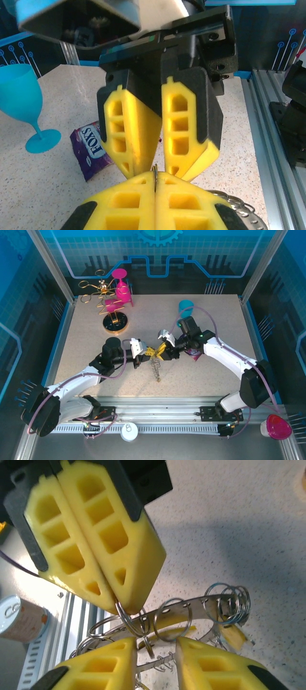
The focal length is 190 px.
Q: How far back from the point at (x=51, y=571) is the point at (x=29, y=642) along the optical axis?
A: 0.277m
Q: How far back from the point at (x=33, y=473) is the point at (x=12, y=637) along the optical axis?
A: 0.242m
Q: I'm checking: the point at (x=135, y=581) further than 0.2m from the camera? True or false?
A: false
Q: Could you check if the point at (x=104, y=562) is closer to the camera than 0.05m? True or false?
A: false
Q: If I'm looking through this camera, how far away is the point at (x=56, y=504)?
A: 0.079m
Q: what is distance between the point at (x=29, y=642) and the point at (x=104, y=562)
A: 0.379m
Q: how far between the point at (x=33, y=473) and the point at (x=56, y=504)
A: 0.019m
